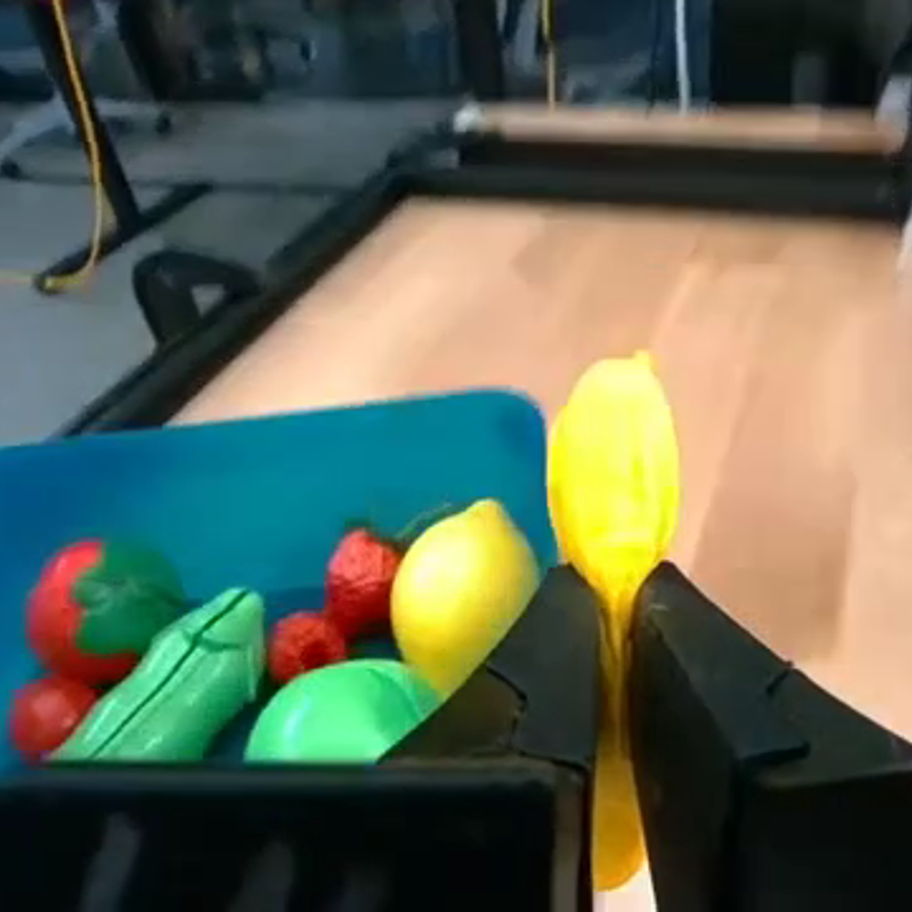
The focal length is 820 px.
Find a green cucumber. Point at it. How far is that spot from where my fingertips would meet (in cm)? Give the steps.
Where the fingertips would meet: at (610, 607), depth: about 11.0 cm
Green cucumber: at (178, 685), depth: about 20.9 cm
Ahead = object depth - fingertip depth = 20.9 - 11.0 = 9.9 cm
Right of the fingertips: about -10.1 cm
Down from the fingertips: about 3.7 cm
Total distance = sqrt(ahead^2 + right^2 + down^2) = sqrt(9.9^2 + (-10.1)^2 + 3.7^2) = 14.6 cm
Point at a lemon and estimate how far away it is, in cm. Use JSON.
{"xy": [459, 589], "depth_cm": 22.0}
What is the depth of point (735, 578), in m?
0.265
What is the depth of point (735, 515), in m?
0.287
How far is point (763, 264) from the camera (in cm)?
42.2
